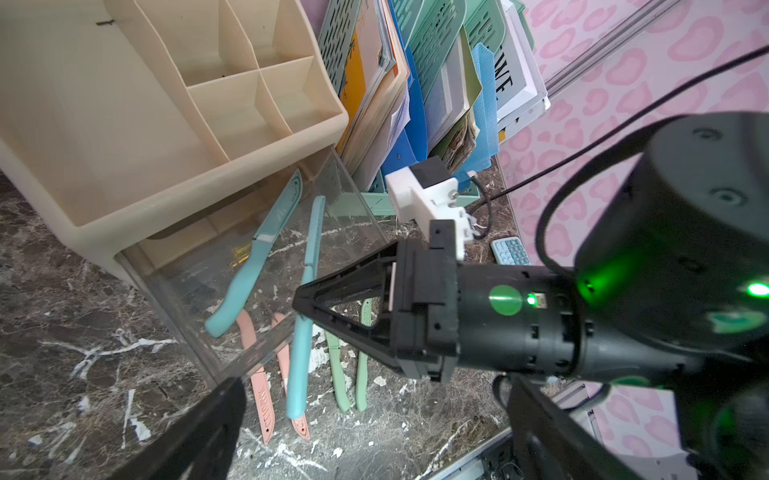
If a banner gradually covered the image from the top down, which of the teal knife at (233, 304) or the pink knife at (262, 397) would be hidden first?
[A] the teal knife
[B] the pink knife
[A] the teal knife
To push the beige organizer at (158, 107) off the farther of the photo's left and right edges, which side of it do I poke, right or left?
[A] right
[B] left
[B] left
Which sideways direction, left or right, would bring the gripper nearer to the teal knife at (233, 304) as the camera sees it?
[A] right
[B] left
[B] left
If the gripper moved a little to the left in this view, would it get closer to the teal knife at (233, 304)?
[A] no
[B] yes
[B] yes
